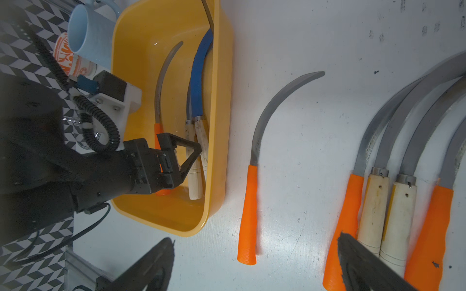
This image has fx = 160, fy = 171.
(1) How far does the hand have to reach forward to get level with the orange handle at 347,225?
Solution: That'd be 7.9cm.
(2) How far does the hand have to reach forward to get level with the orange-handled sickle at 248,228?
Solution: That'd be 10.8cm.
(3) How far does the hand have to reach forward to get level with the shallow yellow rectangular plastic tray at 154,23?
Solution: That'd be 32.0cm.
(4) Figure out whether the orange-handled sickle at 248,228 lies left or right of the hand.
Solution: Going by the photo, right.
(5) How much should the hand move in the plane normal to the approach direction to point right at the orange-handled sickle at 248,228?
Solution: The gripper should go 1.1cm right and 12.3cm down.
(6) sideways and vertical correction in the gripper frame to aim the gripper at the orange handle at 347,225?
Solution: You'd move 13.0cm right and 8.1cm down.
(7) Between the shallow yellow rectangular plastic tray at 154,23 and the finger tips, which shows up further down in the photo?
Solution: In the photo, the finger tips appear further down.
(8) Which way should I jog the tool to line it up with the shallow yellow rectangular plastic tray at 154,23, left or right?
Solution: Left, I think.
